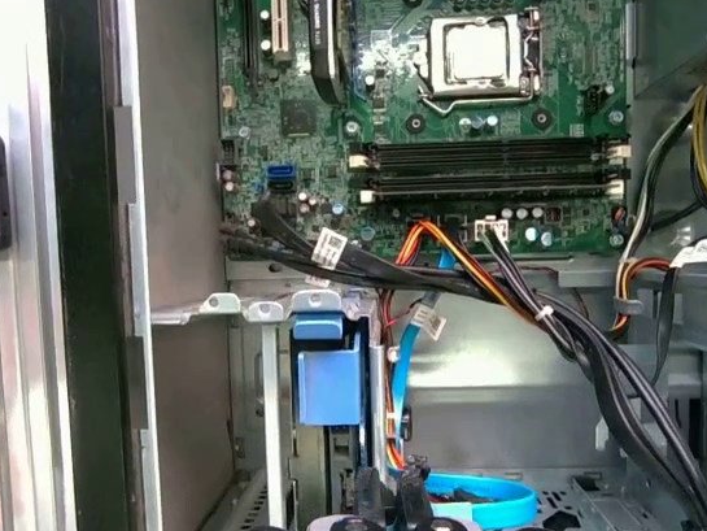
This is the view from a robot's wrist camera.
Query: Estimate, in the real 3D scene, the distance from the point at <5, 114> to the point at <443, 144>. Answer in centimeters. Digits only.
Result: 29.2
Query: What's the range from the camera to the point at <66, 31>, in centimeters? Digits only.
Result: 16.5
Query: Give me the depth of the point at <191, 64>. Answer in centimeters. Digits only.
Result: 28.0
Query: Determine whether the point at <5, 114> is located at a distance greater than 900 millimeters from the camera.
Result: Nope
